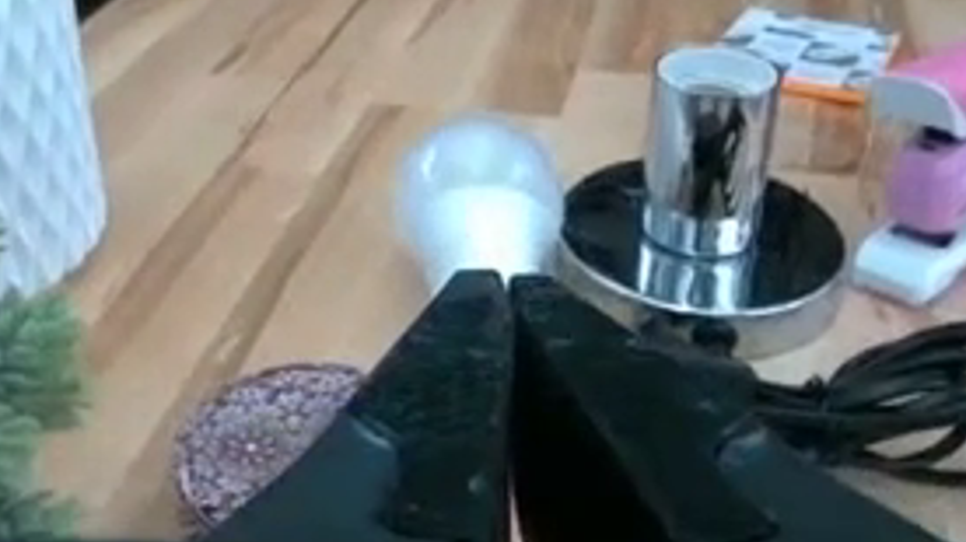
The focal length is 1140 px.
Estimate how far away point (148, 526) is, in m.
0.31
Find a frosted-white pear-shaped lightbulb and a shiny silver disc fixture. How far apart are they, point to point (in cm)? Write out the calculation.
Frosted-white pear-shaped lightbulb: pixel (505, 218), depth ≈ 36.0 cm
Shiny silver disc fixture: pixel (705, 253), depth ≈ 36.0 cm
Difference across the image ≈ 6.4 cm
Depth difference = 36.0 - 36.0 = 0.0 cm
Total distance = √(difference across the image² + depth difference²) = √(6.4² + 0.0²) = 6.4 cm
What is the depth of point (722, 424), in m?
0.07
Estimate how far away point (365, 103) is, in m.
0.52
